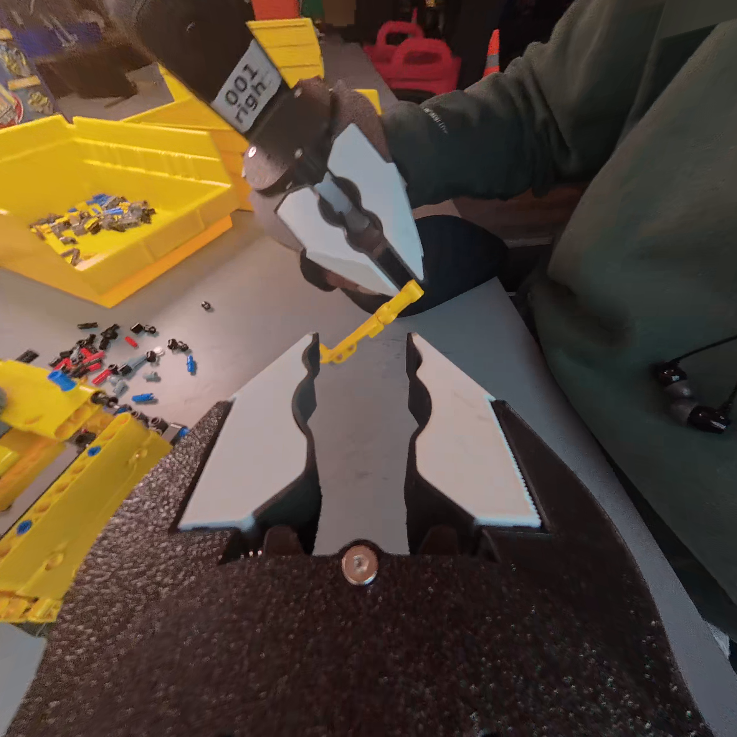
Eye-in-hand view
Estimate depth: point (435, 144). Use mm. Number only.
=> 287
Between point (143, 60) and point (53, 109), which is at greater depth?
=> point (143, 60)
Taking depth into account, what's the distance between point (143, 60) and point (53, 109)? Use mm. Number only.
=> 531
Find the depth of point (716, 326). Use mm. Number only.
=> 138
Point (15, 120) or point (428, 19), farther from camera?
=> point (428, 19)
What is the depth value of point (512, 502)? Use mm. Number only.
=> 66
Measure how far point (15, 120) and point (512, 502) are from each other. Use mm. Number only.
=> 776
